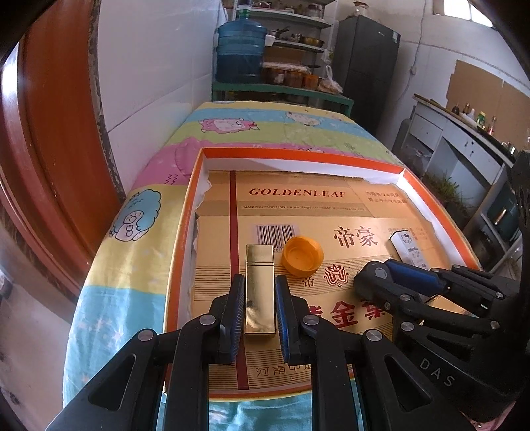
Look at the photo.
the depth move for the orange-rimmed tray at (x=298, y=156) to reach the cartoon cloth at (x=132, y=239), relative to the camera, is closer
In the frame, the cartoon cloth at (x=132, y=239) relative to the gold rectangular box at (x=259, y=292) is on the left.
Going from the cartoon cloth at (x=132, y=239) to the orange cap at (x=302, y=255) in camera left/right, up/down and forward/back terms: 146 millimeters right, 10 millimeters down and 9 millimeters back.
